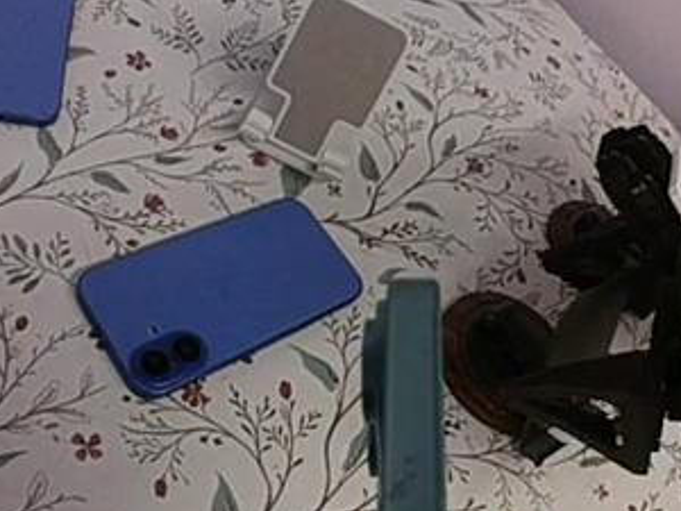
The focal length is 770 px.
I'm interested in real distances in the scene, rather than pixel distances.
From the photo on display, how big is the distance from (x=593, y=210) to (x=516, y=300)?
11.2cm

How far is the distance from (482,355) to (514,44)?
358mm

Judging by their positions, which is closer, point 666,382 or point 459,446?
point 666,382

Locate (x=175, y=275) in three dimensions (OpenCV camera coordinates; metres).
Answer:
(-0.082, 0.011, 0.379)

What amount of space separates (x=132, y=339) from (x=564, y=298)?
0.286 metres

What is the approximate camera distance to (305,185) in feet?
1.511

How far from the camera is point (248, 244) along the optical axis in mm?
409

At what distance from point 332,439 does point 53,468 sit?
0.133m

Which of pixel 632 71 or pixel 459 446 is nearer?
pixel 459 446

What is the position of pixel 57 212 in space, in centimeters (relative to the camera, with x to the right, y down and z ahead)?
(-14.4, -1.9, 37.7)

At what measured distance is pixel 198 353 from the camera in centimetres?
35.8

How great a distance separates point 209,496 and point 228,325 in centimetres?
8.6

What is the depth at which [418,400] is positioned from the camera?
0.093 metres

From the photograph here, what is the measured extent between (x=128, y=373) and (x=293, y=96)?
7.48 inches

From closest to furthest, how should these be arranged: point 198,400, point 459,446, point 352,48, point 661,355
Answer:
point 661,355 → point 198,400 → point 459,446 → point 352,48

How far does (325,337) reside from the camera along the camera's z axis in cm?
40.4

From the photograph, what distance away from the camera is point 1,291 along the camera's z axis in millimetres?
340

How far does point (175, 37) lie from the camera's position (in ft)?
1.602

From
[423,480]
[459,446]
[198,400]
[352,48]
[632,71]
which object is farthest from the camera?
[632,71]

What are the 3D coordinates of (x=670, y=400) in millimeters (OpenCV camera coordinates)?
(146, 68, 322)

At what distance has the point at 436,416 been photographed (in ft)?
0.298

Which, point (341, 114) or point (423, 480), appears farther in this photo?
point (341, 114)

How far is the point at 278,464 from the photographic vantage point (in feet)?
1.154
